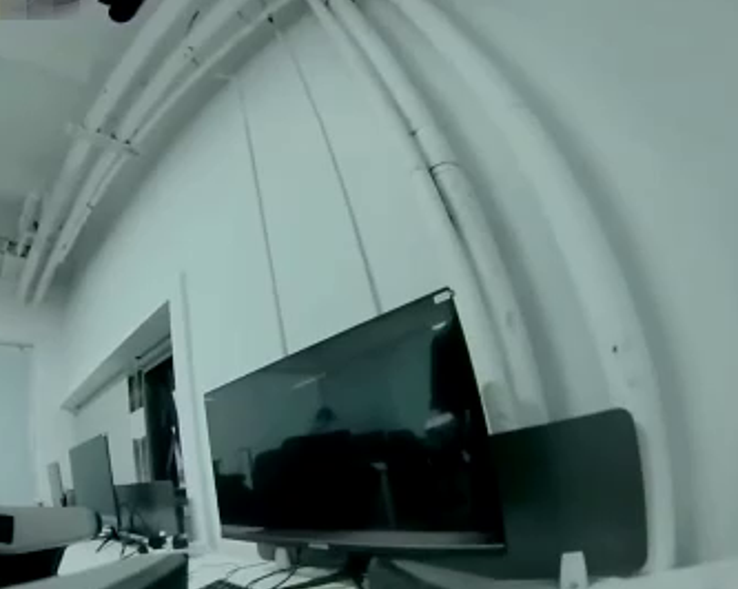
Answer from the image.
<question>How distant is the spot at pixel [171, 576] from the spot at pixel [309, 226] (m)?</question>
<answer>0.998 meters</answer>
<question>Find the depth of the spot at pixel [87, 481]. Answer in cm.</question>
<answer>94.6 centimeters</answer>
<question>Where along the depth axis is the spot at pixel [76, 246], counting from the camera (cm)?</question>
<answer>241.2 centimeters</answer>
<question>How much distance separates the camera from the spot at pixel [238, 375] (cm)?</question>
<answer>99.9 centimeters</answer>
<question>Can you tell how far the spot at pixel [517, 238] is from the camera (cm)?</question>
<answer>72.0 centimeters</answer>
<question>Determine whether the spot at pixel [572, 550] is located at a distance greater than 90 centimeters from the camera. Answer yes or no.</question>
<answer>No</answer>
